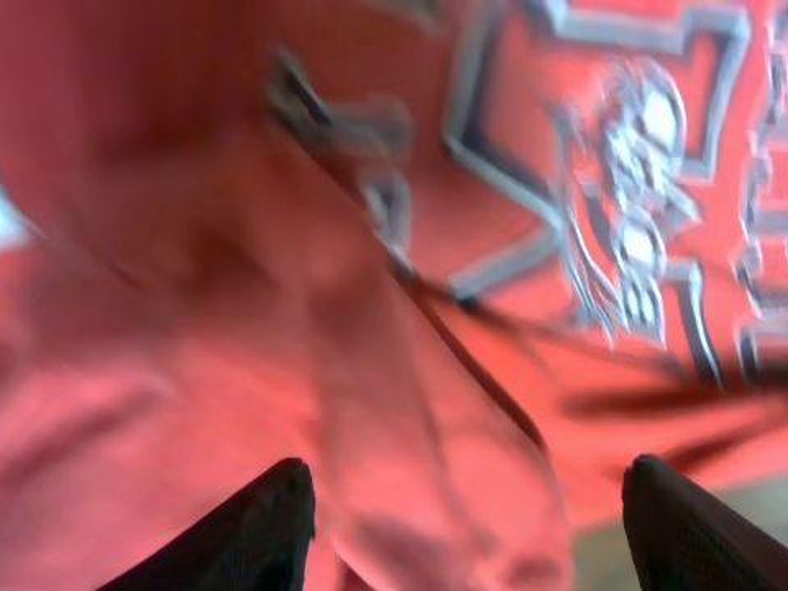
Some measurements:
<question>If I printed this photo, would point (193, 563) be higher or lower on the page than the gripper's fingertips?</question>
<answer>In the photo, point (193, 563) appears lower than the gripper's fingertips.</answer>
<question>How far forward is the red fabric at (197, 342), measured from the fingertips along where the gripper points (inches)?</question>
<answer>2.3 inches along the approach axis.</answer>
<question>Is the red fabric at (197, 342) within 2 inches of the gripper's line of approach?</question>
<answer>no</answer>
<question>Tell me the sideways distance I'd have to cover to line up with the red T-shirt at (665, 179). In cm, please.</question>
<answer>From here, 7.4 centimeters to the right.</answer>
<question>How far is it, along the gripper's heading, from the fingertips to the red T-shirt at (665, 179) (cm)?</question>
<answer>The red T-shirt at (665, 179): 12.8 centimeters.</answer>
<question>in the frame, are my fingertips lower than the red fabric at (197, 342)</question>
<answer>Yes.</answer>
